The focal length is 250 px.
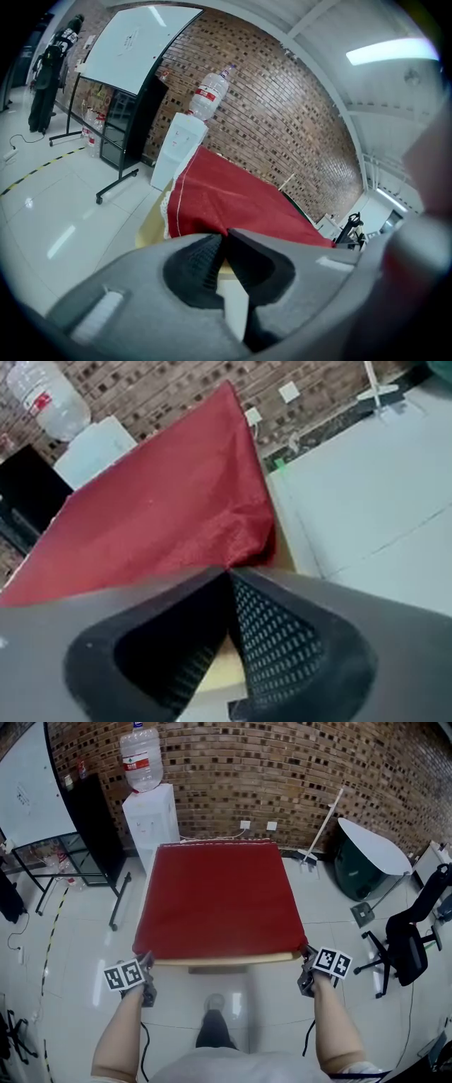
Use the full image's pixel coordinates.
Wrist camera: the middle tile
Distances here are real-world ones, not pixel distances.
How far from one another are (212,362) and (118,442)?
2.076 feet

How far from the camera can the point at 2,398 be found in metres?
1.121

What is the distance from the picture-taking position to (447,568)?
680 mm

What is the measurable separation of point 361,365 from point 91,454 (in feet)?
4.884

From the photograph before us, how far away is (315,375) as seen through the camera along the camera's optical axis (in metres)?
1.103

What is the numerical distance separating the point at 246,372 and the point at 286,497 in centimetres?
70.5

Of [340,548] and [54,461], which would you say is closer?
[340,548]

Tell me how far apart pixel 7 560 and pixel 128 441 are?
1.346 meters

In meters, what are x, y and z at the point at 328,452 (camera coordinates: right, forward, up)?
(0.588, 1.319, 0.474)

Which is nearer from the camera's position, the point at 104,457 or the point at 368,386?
the point at 104,457

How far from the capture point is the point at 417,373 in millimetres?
1062

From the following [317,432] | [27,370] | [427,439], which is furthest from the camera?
[317,432]

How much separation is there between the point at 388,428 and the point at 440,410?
0.968 feet

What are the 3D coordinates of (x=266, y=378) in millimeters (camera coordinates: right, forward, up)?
(214, 1114, 825)

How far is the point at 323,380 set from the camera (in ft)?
3.681

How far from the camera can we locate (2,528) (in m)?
1.341

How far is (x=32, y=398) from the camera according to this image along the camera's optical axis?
33.27 inches

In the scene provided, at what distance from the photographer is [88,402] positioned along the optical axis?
1176 mm

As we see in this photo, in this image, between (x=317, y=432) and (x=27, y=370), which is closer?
(x=27, y=370)

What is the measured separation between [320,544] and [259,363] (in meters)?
0.930

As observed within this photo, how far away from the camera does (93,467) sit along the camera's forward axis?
1.057 m

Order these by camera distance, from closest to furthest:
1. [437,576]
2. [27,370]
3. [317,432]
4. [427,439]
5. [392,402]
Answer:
[437,576]
[27,370]
[427,439]
[392,402]
[317,432]

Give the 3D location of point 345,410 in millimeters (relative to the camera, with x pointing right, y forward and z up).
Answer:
(702, 1238, 709)
